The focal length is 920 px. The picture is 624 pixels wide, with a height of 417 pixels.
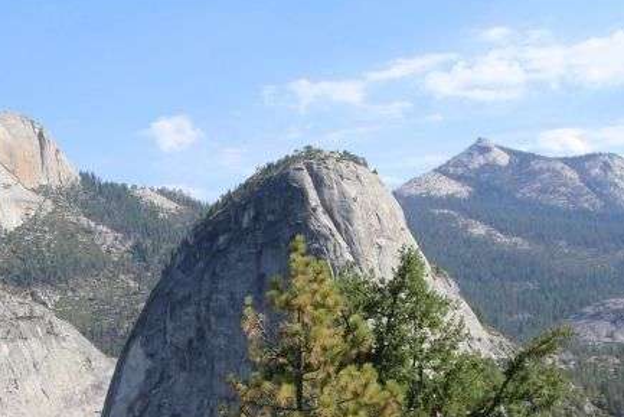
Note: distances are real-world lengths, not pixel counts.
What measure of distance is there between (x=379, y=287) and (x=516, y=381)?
3.73 meters

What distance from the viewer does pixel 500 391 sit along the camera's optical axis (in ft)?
66.4

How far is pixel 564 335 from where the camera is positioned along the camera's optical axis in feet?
67.3

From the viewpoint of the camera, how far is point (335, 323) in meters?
20.0

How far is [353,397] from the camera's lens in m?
18.2

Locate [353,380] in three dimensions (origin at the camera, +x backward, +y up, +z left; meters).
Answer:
(-18.11, -3.42, -0.83)

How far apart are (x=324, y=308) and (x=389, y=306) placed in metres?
2.30

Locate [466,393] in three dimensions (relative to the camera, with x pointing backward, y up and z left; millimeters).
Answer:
(-19829, -4008, -3328)

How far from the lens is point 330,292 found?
62.8 ft

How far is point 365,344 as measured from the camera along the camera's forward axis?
19705 millimetres

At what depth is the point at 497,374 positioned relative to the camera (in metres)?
20.9

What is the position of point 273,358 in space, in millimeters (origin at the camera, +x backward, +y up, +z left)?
(-19301, -3186, 827)

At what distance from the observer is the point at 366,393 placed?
1817cm

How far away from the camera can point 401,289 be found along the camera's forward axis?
20.8 metres
